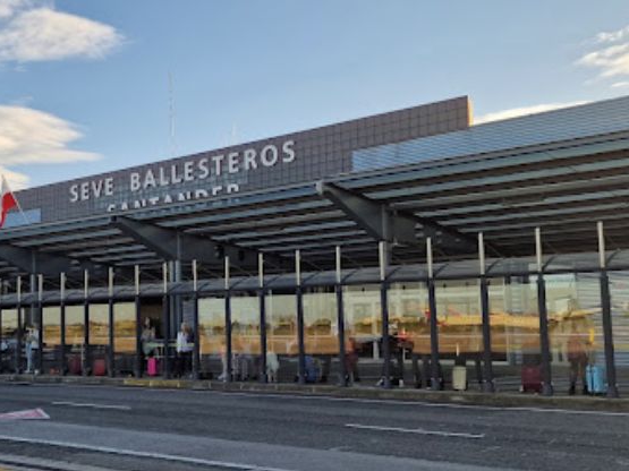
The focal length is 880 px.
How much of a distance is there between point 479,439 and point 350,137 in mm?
20813

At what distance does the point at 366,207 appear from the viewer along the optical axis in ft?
78.3

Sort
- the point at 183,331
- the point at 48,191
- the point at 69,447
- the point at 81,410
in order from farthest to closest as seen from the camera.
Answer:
the point at 48,191, the point at 183,331, the point at 81,410, the point at 69,447

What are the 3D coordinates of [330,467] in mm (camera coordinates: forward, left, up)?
(9749, -170, -2542)

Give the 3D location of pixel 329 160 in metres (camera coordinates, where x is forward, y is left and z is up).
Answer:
(32.17, -0.52, 2.73)

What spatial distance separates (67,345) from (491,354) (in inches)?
595

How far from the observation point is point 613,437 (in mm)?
12296

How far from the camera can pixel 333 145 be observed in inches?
1266

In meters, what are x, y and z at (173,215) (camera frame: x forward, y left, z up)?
(26.32, 4.22, 0.60)

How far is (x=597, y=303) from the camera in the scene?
1892 cm

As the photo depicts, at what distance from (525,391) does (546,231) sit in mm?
10096

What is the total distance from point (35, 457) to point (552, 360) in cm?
1212

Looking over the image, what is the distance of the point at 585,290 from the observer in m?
19.0

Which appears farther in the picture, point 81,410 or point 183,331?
point 183,331

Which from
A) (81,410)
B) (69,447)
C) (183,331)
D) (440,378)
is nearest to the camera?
(69,447)

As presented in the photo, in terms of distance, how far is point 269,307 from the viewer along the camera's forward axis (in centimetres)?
2369

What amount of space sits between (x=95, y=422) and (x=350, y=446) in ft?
16.4

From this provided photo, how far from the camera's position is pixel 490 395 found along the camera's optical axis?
18358 millimetres

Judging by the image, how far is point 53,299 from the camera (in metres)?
28.5

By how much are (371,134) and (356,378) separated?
11616 mm

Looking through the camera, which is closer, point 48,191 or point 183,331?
point 183,331

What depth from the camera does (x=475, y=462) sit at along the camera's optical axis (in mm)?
10122

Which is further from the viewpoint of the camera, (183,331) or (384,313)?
(183,331)
